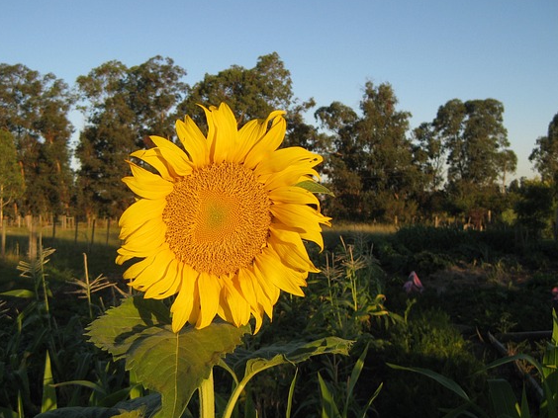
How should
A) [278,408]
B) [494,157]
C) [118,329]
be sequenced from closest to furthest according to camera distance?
[118,329] → [278,408] → [494,157]

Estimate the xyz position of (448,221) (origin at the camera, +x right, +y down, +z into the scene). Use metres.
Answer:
(9.25, 0.70, 27.20)

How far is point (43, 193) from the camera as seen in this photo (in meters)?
36.0

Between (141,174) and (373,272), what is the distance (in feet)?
18.3

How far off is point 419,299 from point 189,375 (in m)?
5.71

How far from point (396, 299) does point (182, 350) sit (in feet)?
18.1

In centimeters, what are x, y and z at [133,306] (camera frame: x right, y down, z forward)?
(-33, 22, 111)

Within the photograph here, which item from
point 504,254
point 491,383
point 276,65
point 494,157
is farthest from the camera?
point 494,157

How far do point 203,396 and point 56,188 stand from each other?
3832 centimetres

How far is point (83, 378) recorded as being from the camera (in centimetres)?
328

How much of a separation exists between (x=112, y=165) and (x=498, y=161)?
34.1 meters

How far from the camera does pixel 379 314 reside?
482cm

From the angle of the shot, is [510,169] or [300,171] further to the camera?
[510,169]

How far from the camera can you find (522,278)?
7905mm

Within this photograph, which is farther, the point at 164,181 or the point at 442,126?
the point at 442,126

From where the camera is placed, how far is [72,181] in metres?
36.9

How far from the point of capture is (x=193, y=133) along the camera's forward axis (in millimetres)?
1094

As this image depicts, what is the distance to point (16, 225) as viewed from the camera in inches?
1537

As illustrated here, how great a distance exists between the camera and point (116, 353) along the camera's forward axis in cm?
95

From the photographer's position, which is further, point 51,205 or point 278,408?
point 51,205

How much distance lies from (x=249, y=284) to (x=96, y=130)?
3301 centimetres

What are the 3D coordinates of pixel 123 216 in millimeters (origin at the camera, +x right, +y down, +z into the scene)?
(-337, 17, 1055)

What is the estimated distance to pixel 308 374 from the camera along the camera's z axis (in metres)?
3.79
